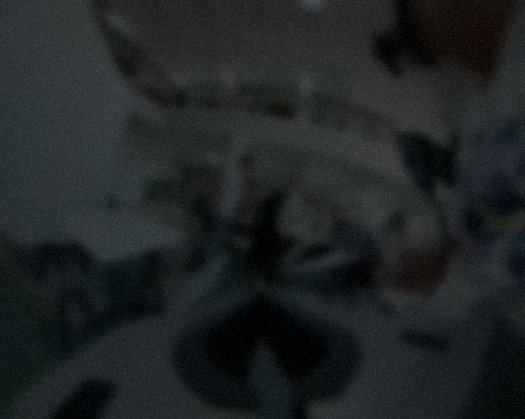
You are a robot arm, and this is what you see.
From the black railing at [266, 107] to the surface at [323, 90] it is 3.0 m.
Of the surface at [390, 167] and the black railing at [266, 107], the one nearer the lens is the surface at [390, 167].
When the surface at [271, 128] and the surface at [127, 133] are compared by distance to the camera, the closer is the surface at [271, 128].
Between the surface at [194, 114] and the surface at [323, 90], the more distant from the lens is the surface at [323, 90].
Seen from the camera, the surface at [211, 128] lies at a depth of 3.2 m.
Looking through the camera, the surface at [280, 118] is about 2.8 m away.
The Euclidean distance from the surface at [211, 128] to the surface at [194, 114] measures 0.6 m.
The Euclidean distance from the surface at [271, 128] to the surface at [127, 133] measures 4.4 m.
